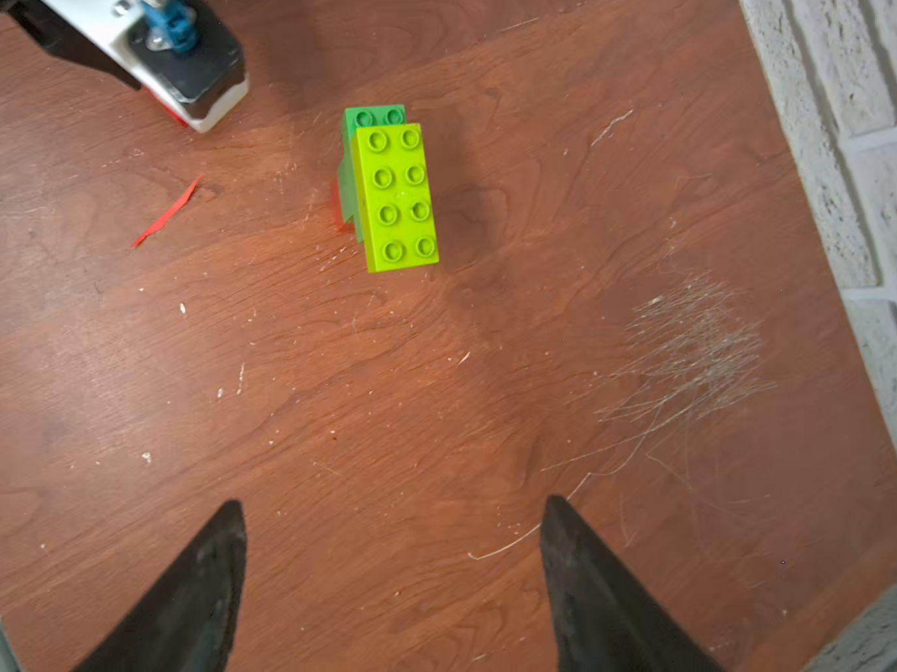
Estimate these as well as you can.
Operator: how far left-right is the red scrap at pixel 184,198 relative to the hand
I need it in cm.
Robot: Estimate: 14.1 cm to the left.
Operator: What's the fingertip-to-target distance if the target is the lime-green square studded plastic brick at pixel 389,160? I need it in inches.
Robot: 5.9 in in a straight line.
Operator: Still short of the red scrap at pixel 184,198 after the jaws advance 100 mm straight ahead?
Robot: yes
